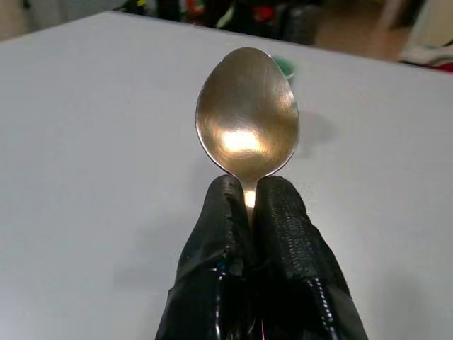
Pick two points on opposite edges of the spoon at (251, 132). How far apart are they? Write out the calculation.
Actual span ≈ 4.4 cm
Opposite edges: (210, 158), (296, 106)
Span in pixels = √((296 - 210)² + (158 - 106)²) = 100 px
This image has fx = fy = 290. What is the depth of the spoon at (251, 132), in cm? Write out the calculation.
Distance = focal length × actual span / span in pixels = 290 × 4.4 / 100 = 12.8 cm
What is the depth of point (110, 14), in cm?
87.6
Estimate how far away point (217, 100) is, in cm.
12.1
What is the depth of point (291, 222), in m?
0.07
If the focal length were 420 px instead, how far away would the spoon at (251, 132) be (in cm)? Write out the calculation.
Distance = focal length × actual span / span in pixels = 420 × 4.4 / 100 = 18.5 cm
